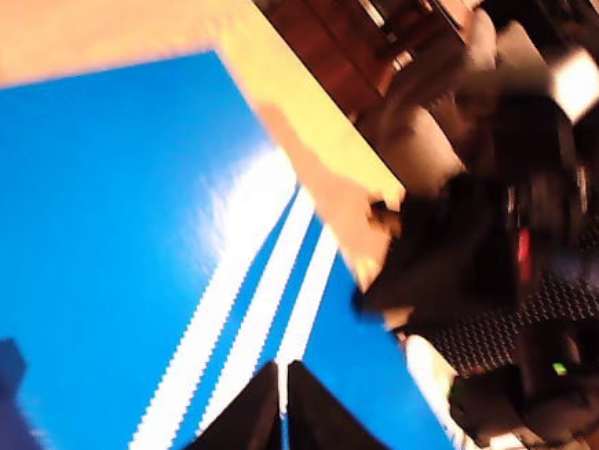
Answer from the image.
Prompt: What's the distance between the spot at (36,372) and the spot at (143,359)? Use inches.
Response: 1.7

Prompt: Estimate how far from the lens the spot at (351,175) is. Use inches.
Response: 26.4

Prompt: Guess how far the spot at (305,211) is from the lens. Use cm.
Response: 36.7

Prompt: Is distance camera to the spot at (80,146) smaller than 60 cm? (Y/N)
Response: Y

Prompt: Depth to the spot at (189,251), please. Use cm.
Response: 28.3

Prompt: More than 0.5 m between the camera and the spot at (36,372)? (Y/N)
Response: N

